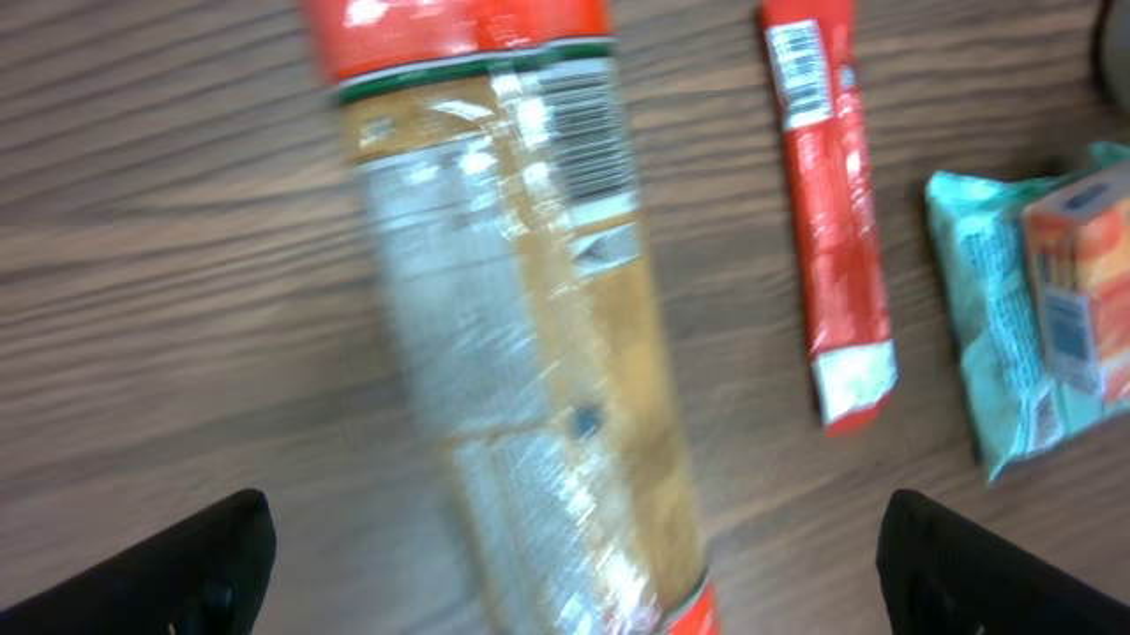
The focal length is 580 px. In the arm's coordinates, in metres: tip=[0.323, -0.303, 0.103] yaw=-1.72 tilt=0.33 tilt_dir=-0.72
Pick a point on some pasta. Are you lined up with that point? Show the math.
Pasta: at (512, 336)
Where the gripper would land: (518, 390)
Offset right in the image ≈ -0.001 m
Offset up in the image ≈ 0.016 m
Image right, in the arm's axes = (cos(yaw), sin(yaw)) = (cos(-1.72), sin(-1.72)) = (-0.149, -0.989)
Image up, in the arm's axes = (-sin(yaw), cos(yaw)) = (0.989, -0.149)
Move = offset right × image right + offset up × image up = -0.001 × (-0.149, -0.989) + 0.016 × (0.989, -0.149) = (0.016, -0.001) m
Target = tip + move = (0.323, -0.303) + (0.016, -0.001) = (0.339, -0.304) m
Distance to move = √(0.016² + (-0.001)²) = 0.016 m
Lined up (within 0.02 m)? 0.016 < 0.02, so yes
